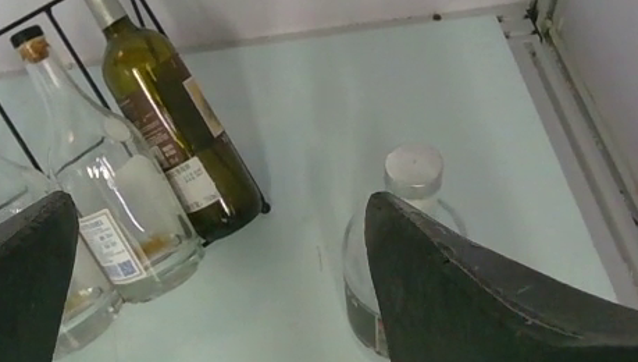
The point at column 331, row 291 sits 22.5 inches from the camera.
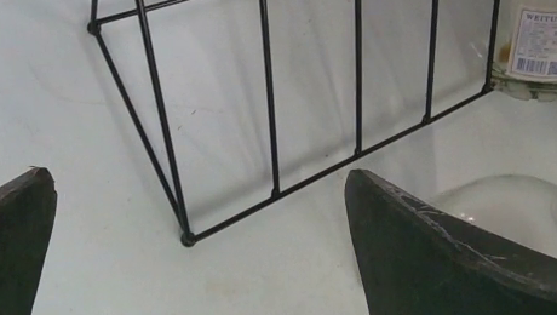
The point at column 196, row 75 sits 17.5 inches from the camera.
